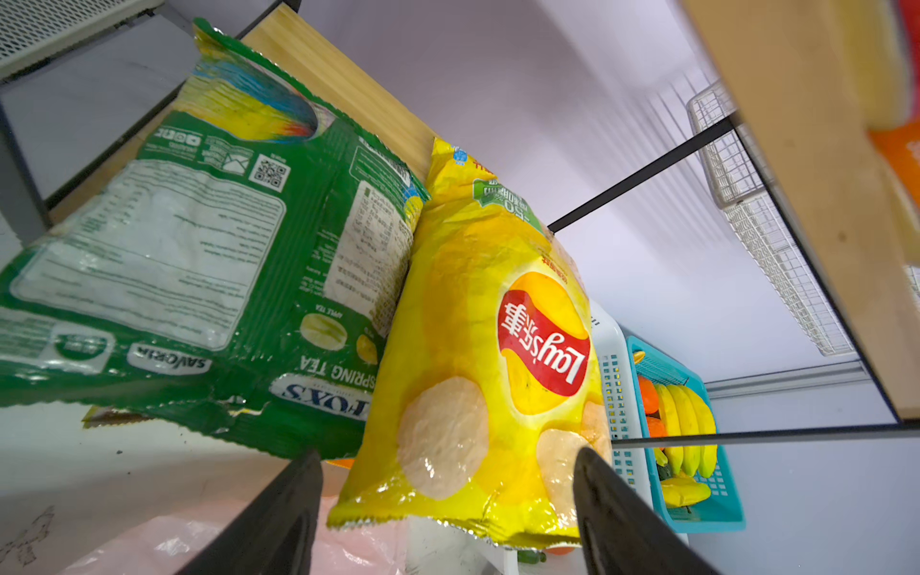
> Going left to right through the image, is the green packet at column 202, row 304 the first of the green packet at column 202, row 304 and the yellow chip packet at column 487, row 412 you would count? Answer in JSON.
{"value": "yes"}
> After rotating the image 180 degrees, is the yellow chip packet at column 487, row 412 on the left or right of the green packet at column 202, row 304? Answer in JSON.
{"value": "left"}
> If the photo is trimmed a little at a time from the bottom, which of the green packet at column 202, row 304 or the yellow chip packet at column 487, row 412 gets cut off first? Answer in JSON.
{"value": "the yellow chip packet"}
